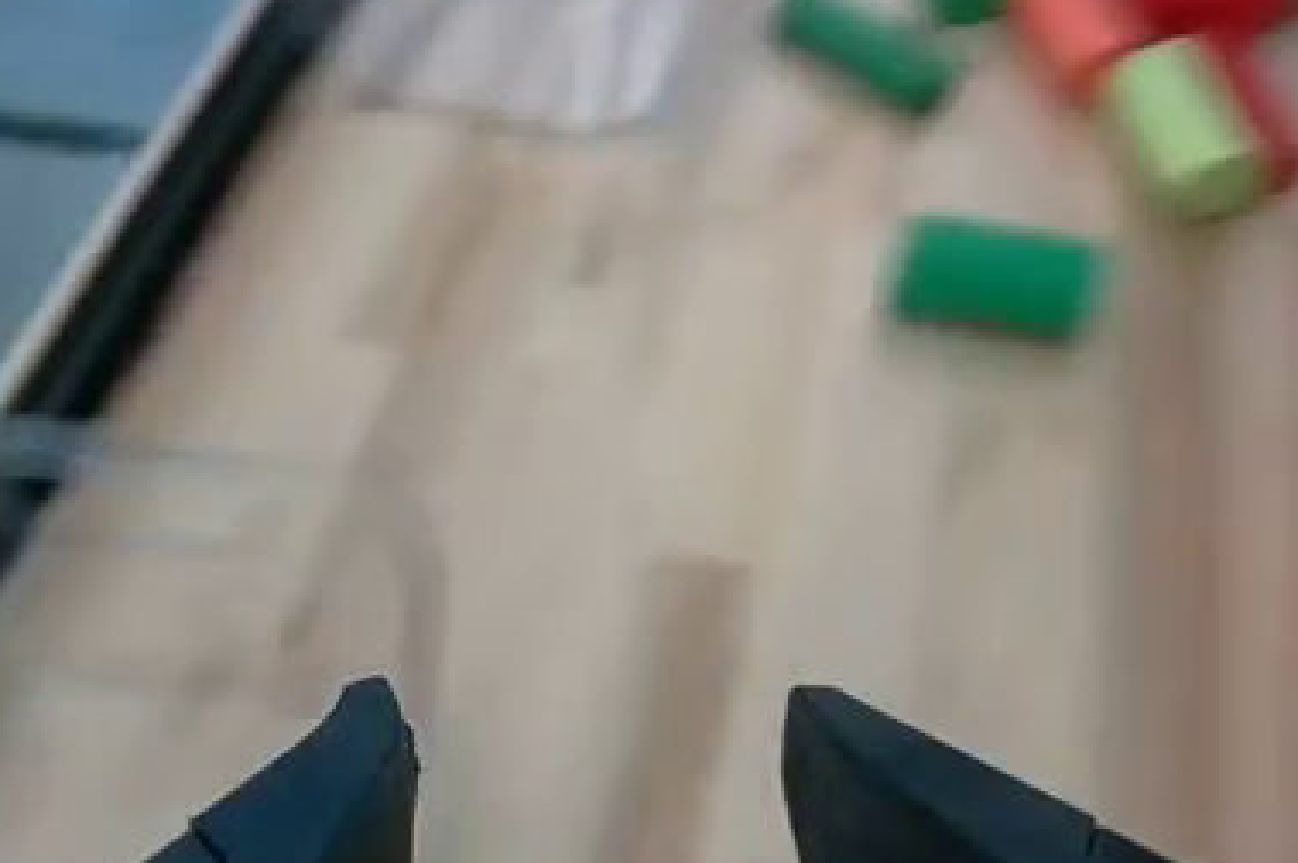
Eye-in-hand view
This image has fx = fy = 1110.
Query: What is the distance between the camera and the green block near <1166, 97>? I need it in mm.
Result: 375 millimeters
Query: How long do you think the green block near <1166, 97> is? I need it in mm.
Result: 67 millimeters
